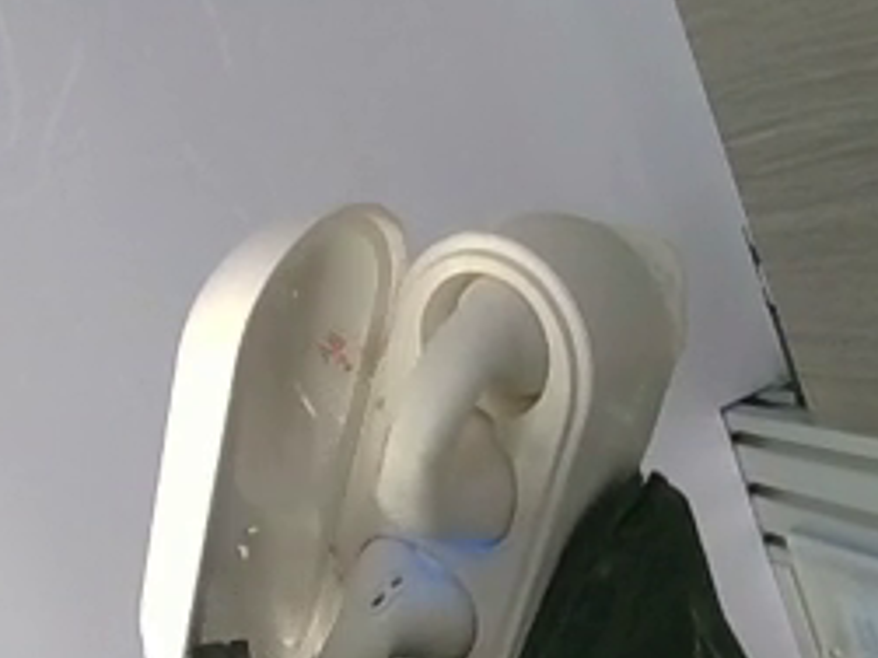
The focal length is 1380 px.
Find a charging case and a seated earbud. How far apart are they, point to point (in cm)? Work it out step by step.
Charging case: pixel (313, 327), depth ≈ 14.3 cm
Seated earbud: pixel (407, 610), depth ≈ 14.6 cm
Difference in the image plane ≈ 3.1 cm
Depth difference = 14.6 - 14.3 = 0.3 cm
Distance = sqrt(difference in the image plane^2 + depth difference^2) = sqrt(3.1^2 + 0.3^2) = 3.1 cm
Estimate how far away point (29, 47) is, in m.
0.58
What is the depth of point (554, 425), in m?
0.14
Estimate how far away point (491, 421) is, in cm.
14.4
